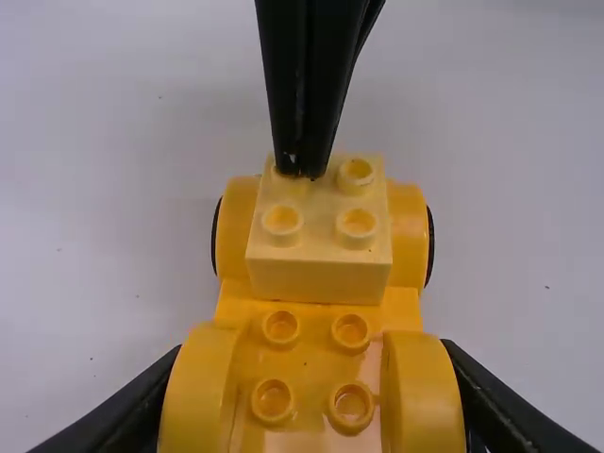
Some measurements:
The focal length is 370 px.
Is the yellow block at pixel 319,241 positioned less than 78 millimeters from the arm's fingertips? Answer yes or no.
yes
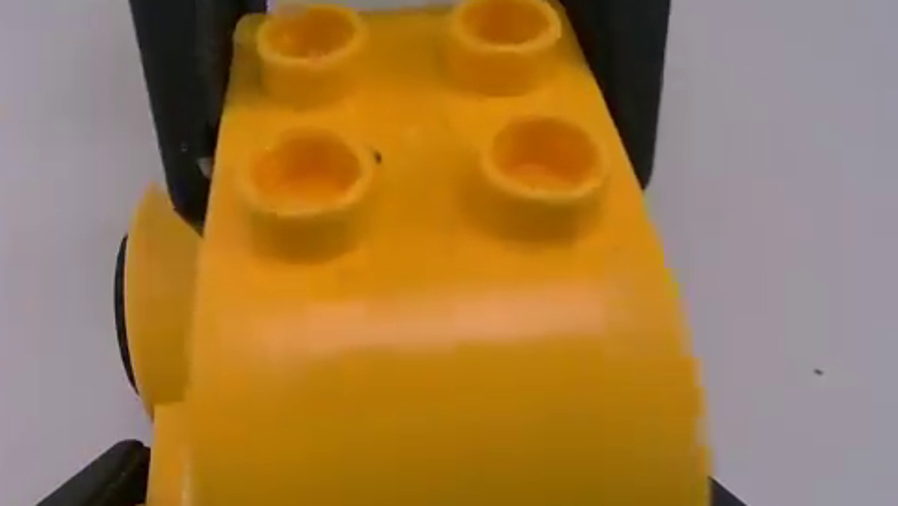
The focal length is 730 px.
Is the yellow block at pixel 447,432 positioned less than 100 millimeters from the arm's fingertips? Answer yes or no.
yes
